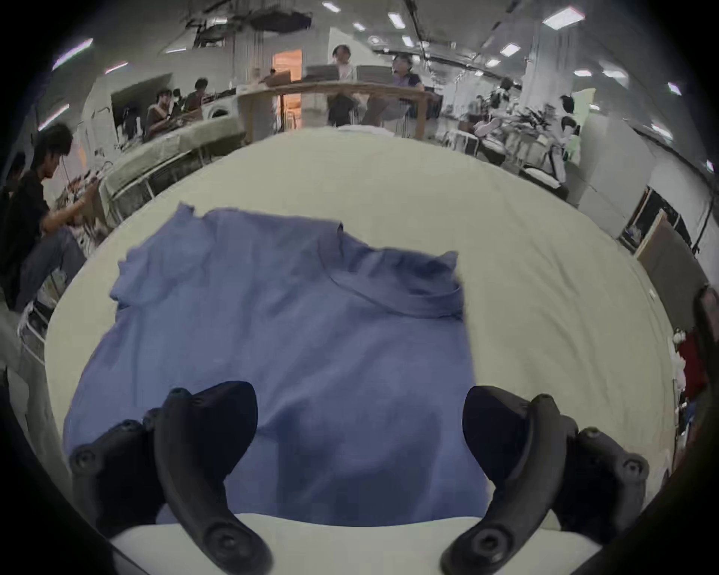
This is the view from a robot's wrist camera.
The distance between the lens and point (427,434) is 113 mm.
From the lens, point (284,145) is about 539 mm away.
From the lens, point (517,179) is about 587 mm away.
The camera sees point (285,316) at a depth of 163 mm.
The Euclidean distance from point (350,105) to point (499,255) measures 2409 mm.
